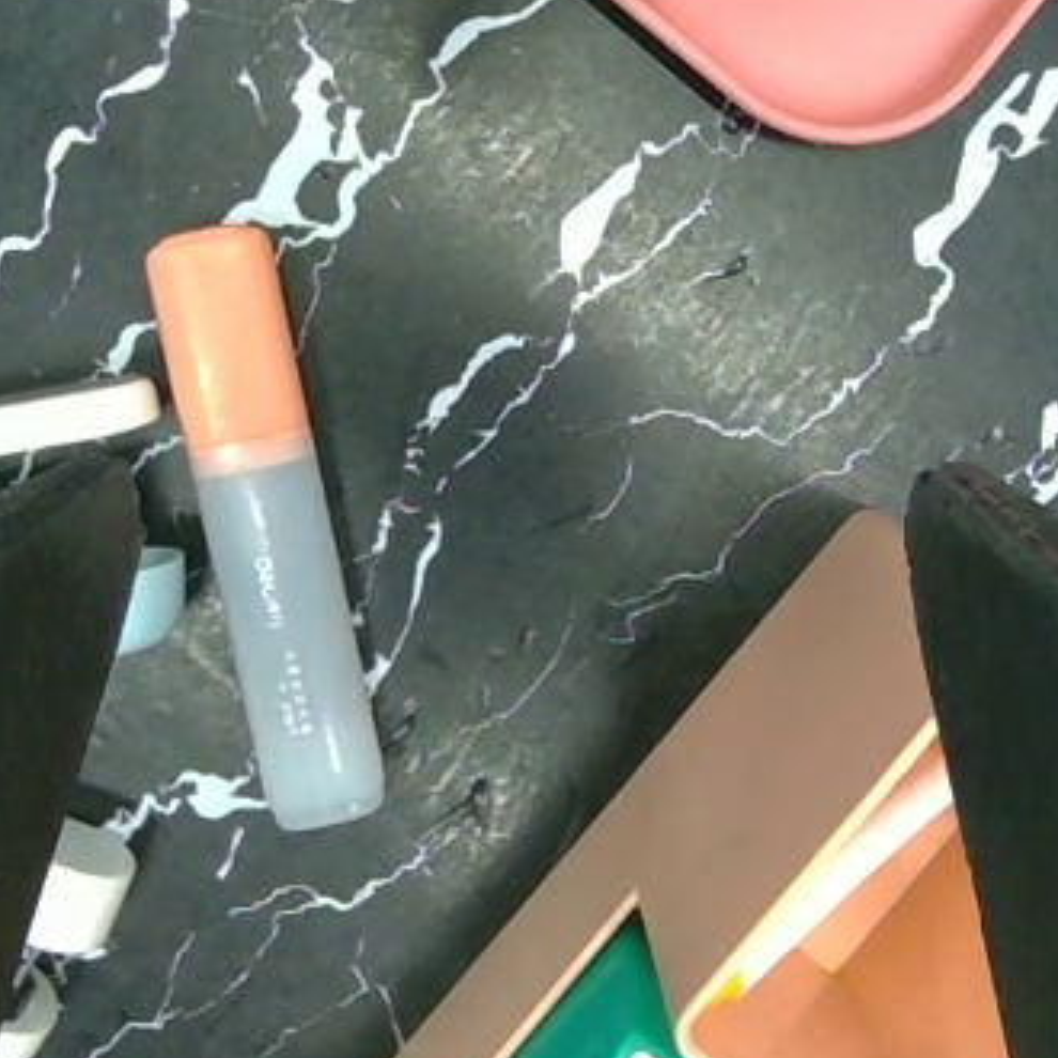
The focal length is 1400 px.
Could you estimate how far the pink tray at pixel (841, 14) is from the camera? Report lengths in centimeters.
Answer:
28.0 cm, roughly.
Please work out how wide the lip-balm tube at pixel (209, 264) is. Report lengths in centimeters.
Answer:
2.2 cm
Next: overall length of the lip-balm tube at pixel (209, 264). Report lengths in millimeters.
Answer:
About 116 mm, I think.
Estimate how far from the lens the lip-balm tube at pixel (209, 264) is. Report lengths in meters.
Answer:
It's about 0.259 m away.
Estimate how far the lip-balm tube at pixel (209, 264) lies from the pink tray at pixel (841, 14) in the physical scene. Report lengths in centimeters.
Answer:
About 13.3 cm.
